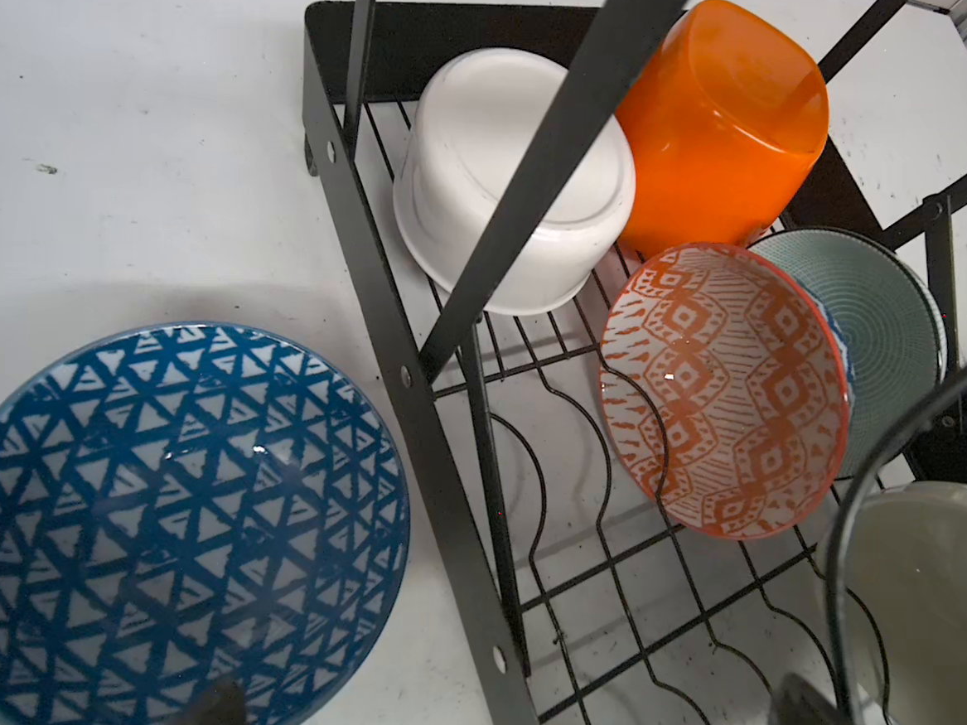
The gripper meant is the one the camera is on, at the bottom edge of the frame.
- How far must the end effector travel sideways and vertically to aim directly at the white bowl located at (471, 139)? Give it in centimetres.
- Left 1.1 cm / up 6.8 cm.
- How far ahead along the tool axis is the blue patterned bowl located at (161, 533) from the TCP? Give it in centimetres.
- About 9.2 cm.
- Give the distance from the end effector fingertips to the orange-red patterned bowl located at (721, 388). Give it in centimetres.
- About 21.1 cm.
- Is the orange bowl located at (721, 129) further left than the gripper is?
- No.
- Left or right of the gripper: the teal bowl located at (884, 309)?
- Right.
- If the end effector travels 30 cm straight along where it's pointed, does it stop short of the white bowl located at (471, 139)?
- No.
- how much to nudge the hand left or right for the blue patterned bowl located at (161, 533)
Give it in centimetres.
- Left 11.7 cm.
